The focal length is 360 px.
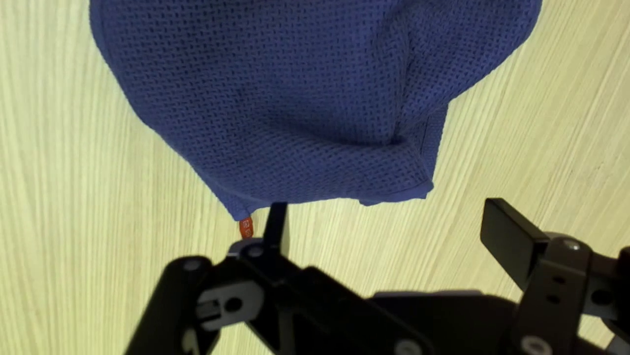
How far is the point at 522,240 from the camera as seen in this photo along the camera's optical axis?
12.5 cm

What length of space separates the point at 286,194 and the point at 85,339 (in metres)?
0.28

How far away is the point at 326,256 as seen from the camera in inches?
13.69

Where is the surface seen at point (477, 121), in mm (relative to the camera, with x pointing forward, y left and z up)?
(312, -138, 45)

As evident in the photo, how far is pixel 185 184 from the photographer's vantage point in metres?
0.30

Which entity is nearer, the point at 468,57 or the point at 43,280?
the point at 468,57

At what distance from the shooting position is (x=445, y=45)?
0.22m

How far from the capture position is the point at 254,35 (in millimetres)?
197

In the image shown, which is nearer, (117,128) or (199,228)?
(117,128)

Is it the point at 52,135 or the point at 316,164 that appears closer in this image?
the point at 316,164

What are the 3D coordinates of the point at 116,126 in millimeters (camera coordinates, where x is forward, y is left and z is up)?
(275, 154, 36)

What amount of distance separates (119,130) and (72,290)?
164mm

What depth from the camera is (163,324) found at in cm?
8.3

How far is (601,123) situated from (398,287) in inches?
9.67

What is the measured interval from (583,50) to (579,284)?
29.5 centimetres

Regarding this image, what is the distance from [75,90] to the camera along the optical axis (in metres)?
0.26

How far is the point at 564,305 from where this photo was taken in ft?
0.26
